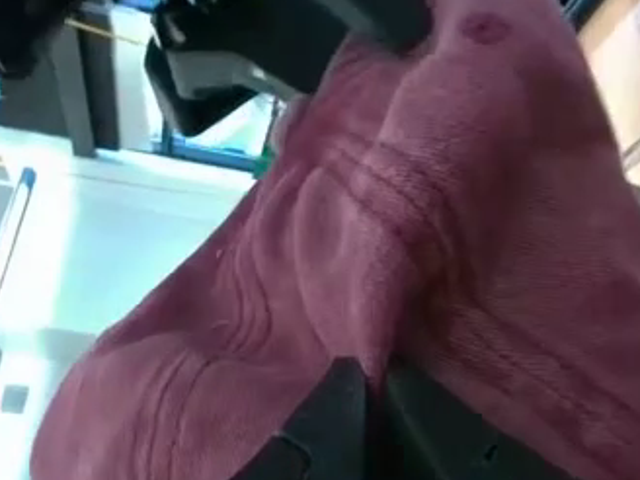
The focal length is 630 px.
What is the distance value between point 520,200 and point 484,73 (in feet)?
0.084

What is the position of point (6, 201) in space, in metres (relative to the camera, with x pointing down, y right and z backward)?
(-0.246, -2.044, -4.114)

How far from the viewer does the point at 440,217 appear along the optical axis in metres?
0.114

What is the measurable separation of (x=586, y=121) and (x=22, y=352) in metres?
4.265

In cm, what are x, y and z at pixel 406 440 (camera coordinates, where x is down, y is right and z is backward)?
(2.5, 1.1, -7.8)

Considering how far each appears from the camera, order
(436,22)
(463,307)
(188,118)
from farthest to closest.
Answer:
(188,118), (436,22), (463,307)

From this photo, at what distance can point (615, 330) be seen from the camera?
0.120 m

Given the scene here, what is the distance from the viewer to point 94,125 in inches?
157.55

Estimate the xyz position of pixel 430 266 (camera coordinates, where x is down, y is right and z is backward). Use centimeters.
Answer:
(0.5, 2.0, -11.3)

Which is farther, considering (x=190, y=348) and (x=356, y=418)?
(x=190, y=348)

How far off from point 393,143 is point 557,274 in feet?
0.131

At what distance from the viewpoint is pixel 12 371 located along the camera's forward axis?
3829 millimetres

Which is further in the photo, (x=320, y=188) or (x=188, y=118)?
(x=188, y=118)

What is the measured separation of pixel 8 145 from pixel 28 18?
4.425 m

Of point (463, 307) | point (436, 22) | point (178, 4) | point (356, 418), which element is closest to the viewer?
point (356, 418)

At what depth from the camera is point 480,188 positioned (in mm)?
118

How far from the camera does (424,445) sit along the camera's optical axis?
0.071 meters

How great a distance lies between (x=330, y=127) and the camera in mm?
136

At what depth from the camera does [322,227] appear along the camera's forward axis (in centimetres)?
12.4

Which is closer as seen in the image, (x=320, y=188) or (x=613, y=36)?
(x=320, y=188)

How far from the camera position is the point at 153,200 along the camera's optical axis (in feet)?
14.427

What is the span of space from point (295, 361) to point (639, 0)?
57.1cm

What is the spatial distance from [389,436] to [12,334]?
4.298 m
